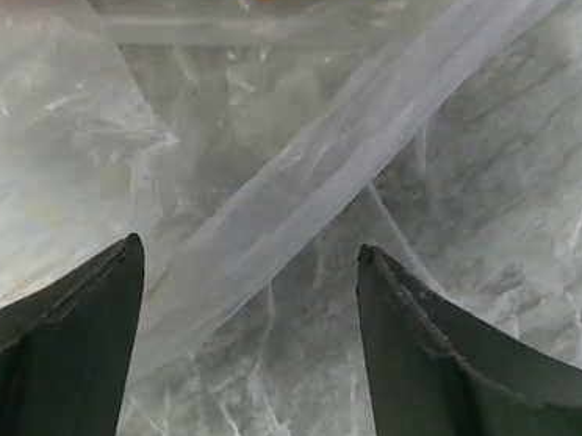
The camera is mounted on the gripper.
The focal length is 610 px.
Taking depth into account, the spot at pixel (276, 375) and the spot at pixel (415, 113) are 4 in apart.
Looking through the camera, the spot at pixel (380, 114) is about 8 in away.
The estimated depth of the spot at pixel (415, 113) from the camera is 8 in.
Between the spot at pixel (129, 277) and the spot at pixel (340, 332), the nearer to the camera turns out to be the spot at pixel (129, 277).
